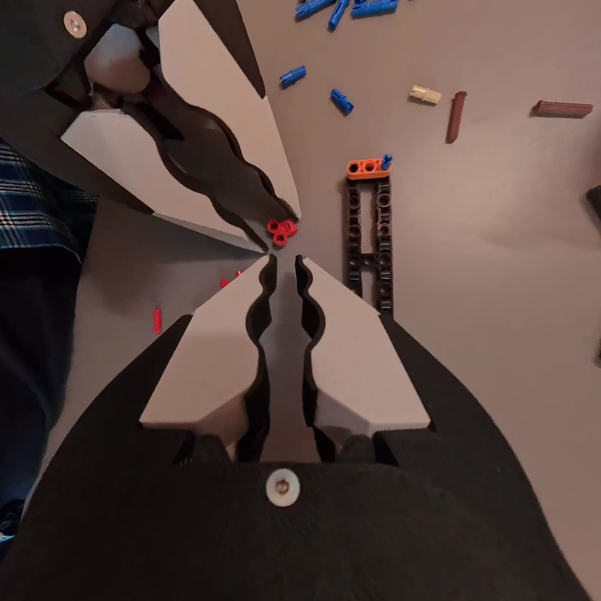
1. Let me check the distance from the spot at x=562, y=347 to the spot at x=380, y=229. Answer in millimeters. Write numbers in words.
one hundred ten millimetres
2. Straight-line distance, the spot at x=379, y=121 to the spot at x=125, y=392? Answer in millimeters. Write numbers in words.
one hundred seventy-nine millimetres
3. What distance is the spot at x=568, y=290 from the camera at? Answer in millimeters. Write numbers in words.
one hundred fifty-six millimetres
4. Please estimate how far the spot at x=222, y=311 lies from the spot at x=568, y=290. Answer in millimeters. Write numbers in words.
one hundred seventy-four millimetres
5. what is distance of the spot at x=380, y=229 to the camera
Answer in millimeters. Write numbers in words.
one hundred sixty millimetres
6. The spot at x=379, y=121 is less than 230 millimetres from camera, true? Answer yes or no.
yes
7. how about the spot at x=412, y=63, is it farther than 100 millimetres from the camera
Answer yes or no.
yes
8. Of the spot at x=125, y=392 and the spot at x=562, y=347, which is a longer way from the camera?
the spot at x=562, y=347
